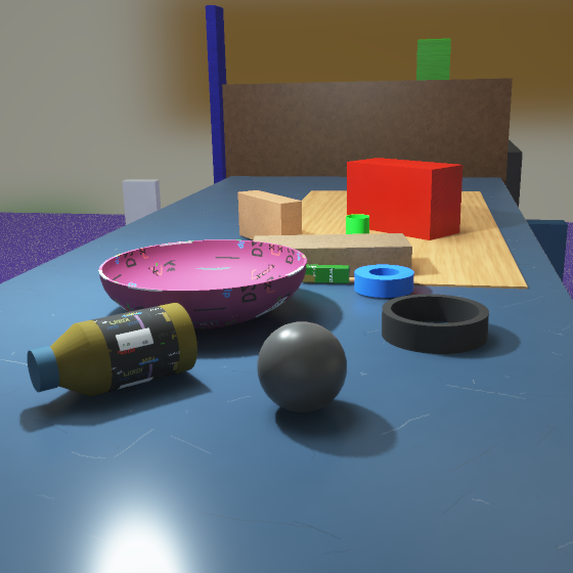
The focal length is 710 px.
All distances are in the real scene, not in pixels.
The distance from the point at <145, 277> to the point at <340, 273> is 20.9 centimetres.
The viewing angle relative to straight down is 74°.
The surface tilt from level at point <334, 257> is 90°.
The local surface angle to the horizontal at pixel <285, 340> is 35°.
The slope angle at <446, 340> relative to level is 90°.
